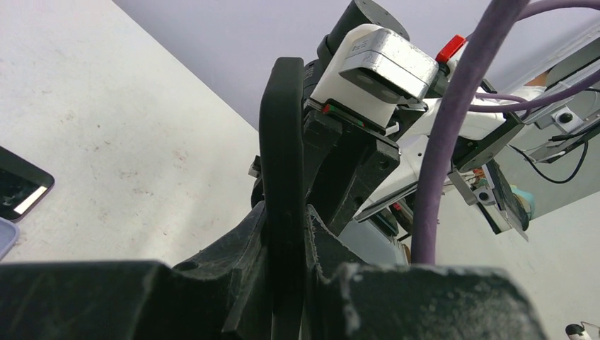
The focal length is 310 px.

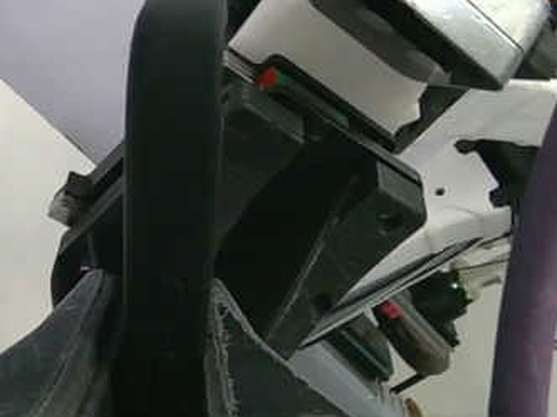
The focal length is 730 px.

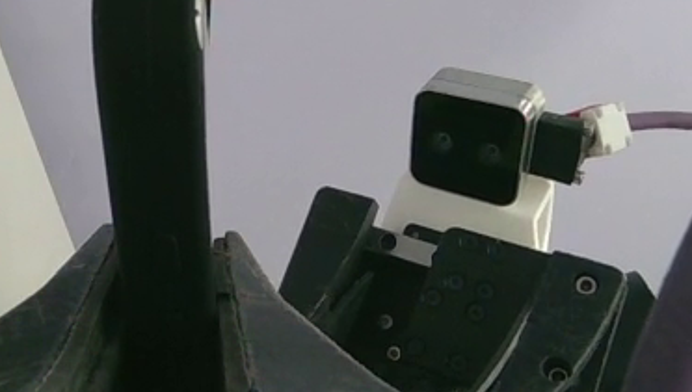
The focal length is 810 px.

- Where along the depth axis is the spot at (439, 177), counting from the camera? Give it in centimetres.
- About 31.0 cm.
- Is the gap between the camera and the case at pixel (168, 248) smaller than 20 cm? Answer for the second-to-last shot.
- Yep.
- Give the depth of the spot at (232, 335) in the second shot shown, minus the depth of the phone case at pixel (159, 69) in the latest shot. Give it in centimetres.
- 2.3 cm.
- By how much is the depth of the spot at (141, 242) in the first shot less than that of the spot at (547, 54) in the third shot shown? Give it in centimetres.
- 38.3 cm.
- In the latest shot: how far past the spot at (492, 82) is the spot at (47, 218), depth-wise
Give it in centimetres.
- About 39.8 cm.
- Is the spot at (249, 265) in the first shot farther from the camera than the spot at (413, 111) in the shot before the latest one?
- Nope.
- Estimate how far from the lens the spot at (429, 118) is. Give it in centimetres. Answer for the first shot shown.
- About 36.4 cm.
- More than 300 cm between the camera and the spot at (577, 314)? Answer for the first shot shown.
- Nope.
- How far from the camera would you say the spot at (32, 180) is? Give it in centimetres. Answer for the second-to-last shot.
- About 66.4 cm.
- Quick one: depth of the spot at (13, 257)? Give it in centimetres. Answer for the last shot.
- About 61.3 cm.
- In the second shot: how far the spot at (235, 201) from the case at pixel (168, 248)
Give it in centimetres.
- About 10.7 cm.
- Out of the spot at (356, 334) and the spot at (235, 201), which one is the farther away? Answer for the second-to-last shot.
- The spot at (356, 334).
